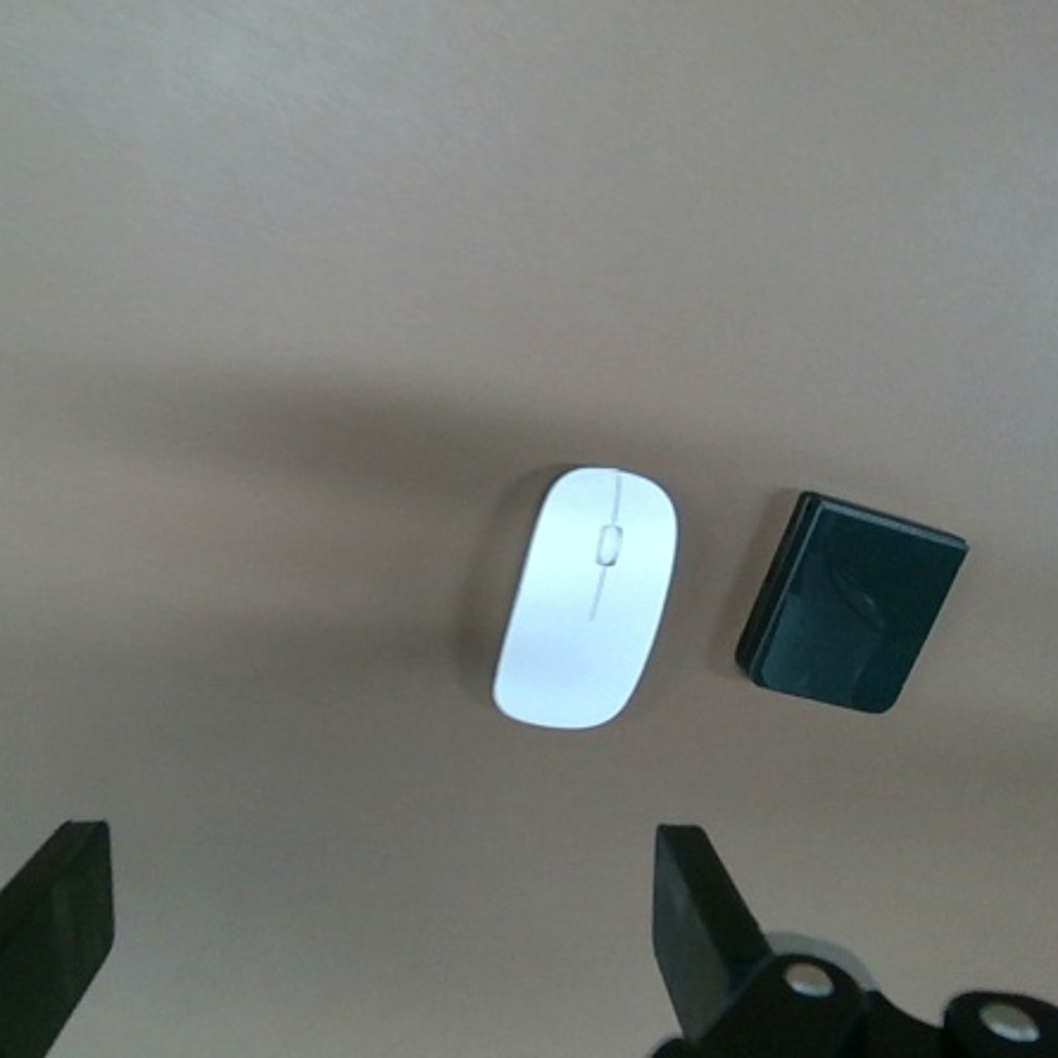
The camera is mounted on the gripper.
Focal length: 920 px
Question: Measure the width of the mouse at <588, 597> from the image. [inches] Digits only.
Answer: 2.4

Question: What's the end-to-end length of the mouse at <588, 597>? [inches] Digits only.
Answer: 4.4

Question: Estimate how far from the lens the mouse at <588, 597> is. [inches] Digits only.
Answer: 14.4

